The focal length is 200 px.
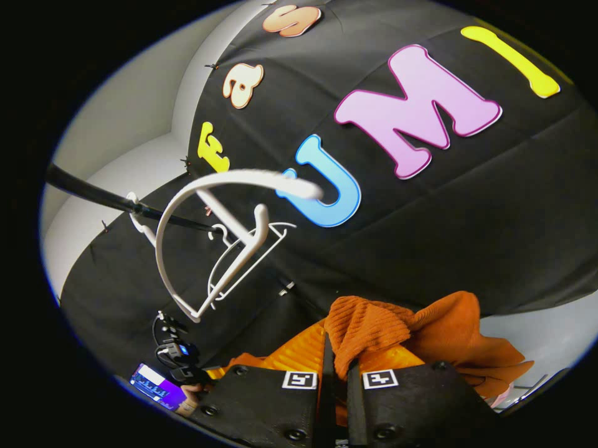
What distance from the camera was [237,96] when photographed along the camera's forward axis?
0.598 m

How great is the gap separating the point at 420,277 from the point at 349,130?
600 mm

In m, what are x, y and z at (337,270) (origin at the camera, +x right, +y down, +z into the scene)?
(0.159, 0.228, 0.816)

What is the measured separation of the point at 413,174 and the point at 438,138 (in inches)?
4.96

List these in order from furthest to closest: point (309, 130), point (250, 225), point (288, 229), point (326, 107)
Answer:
point (250, 225) → point (288, 229) → point (309, 130) → point (326, 107)

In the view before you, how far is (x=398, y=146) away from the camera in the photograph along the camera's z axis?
0.397 m

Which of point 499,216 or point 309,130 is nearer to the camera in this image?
point 499,216

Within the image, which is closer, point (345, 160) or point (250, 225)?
point (345, 160)

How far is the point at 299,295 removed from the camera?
1044 mm

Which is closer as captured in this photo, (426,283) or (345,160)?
(345,160)

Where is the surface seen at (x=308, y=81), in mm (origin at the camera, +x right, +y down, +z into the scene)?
(0, -453, 421)

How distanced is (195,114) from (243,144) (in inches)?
19.31

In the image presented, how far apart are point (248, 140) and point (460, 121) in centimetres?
69.1

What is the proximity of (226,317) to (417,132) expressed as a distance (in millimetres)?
1211

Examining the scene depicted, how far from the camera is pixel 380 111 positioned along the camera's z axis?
0.370 metres

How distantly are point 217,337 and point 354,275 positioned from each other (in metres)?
0.862

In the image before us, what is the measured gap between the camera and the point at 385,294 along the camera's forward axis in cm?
73.5

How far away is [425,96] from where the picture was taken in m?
0.281

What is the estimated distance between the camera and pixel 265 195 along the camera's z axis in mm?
805

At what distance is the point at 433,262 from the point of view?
52.6 cm

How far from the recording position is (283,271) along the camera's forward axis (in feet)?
3.254

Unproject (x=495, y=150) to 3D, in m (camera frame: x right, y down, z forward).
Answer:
(0.411, -0.193, 0.241)

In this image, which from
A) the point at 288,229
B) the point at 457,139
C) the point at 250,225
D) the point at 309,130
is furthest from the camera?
the point at 250,225
